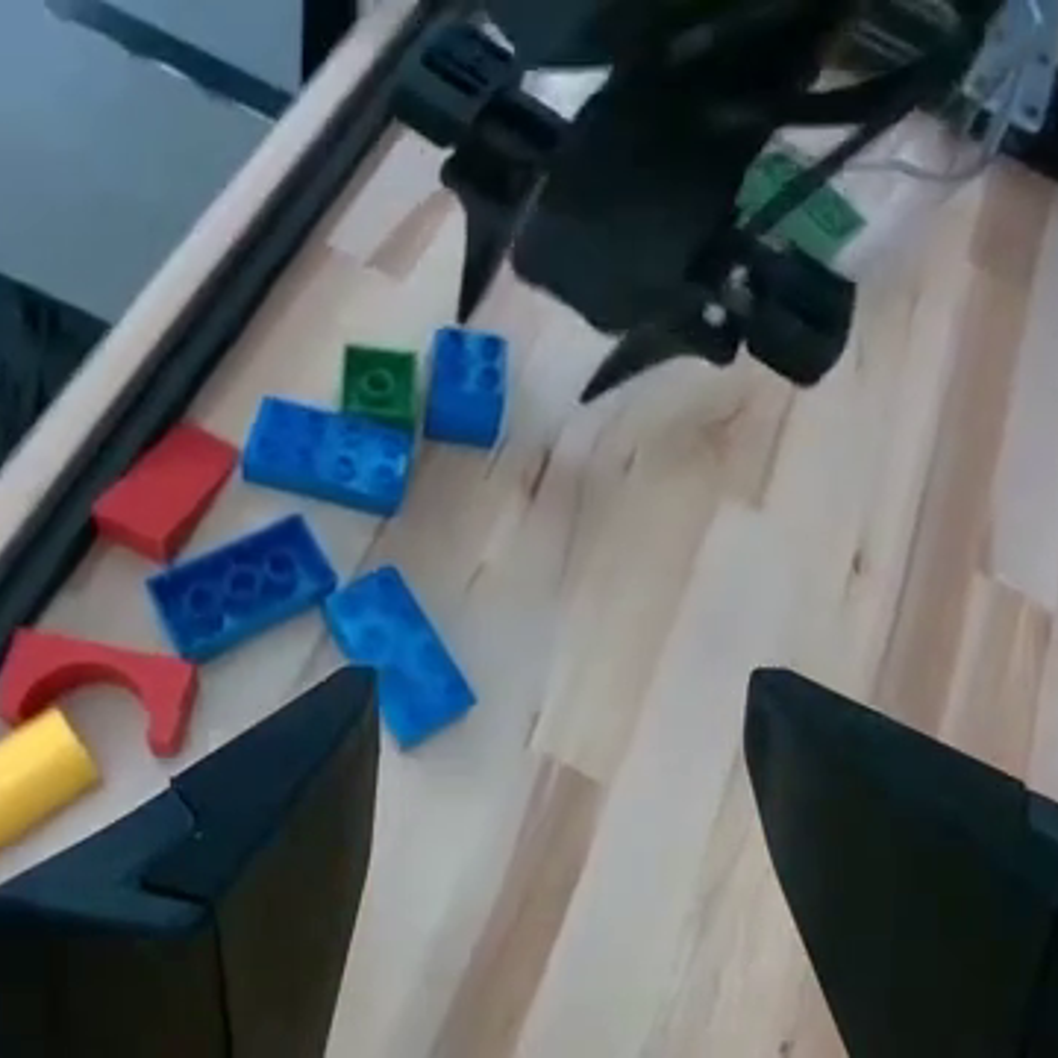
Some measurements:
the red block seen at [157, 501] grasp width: 32mm
